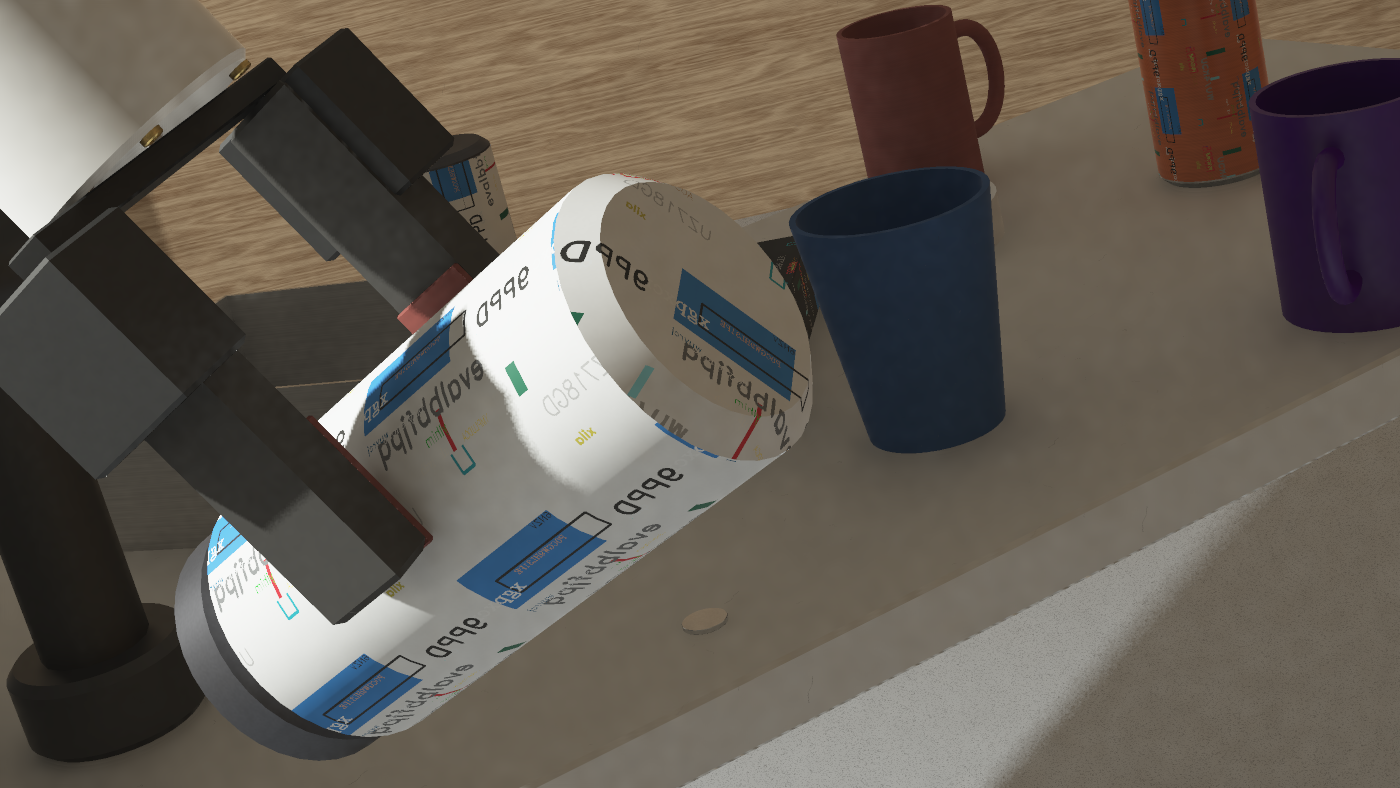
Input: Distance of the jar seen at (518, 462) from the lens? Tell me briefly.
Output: Depth: 0.426 m.
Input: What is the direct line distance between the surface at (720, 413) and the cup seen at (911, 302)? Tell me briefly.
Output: Roughly 0.554 m.
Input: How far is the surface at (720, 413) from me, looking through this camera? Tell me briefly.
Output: I'd say 0.416 m.
